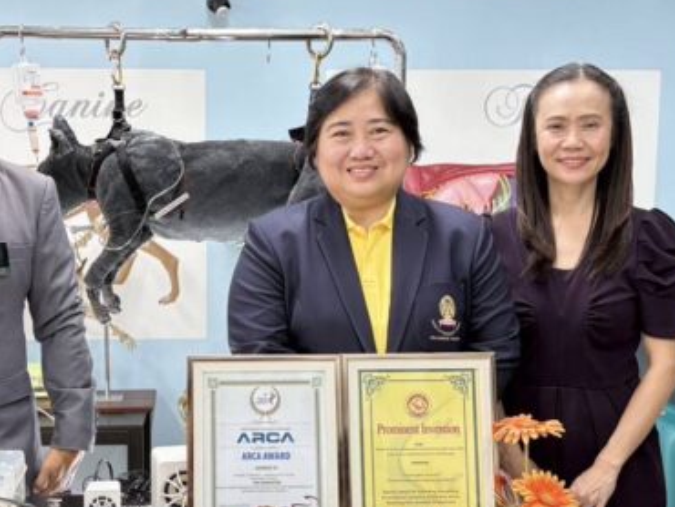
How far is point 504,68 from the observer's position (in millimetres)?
3597

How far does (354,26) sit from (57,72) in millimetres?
1137

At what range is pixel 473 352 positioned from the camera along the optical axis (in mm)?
1382

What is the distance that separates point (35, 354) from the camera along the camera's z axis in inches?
136

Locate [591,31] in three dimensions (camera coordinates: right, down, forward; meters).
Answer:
(0.97, -0.85, 3.64)

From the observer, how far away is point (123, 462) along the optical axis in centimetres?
352

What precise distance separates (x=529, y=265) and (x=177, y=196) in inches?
41.3

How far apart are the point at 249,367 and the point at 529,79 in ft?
8.45

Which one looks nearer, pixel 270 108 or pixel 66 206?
pixel 66 206

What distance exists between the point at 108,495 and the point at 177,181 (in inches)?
45.0

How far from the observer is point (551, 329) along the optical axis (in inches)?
67.1

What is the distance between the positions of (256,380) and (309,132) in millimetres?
482

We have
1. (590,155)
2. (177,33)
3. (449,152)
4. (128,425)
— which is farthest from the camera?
(449,152)

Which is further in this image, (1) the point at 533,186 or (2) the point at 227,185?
(2) the point at 227,185

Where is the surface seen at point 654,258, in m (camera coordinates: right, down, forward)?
(0.58, 0.01, 1.74)

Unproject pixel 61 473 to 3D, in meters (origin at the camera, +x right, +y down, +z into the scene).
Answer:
(-0.55, 0.44, 1.74)

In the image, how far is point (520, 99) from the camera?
3614 millimetres

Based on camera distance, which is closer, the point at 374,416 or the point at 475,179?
the point at 374,416

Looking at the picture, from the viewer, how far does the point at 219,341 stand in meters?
3.54

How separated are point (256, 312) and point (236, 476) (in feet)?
1.09

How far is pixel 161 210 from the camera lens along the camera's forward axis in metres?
2.39

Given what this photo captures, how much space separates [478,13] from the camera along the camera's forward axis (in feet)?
11.7

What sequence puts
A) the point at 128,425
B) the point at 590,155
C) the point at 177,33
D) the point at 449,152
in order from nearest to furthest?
the point at 590,155 < the point at 177,33 < the point at 128,425 < the point at 449,152
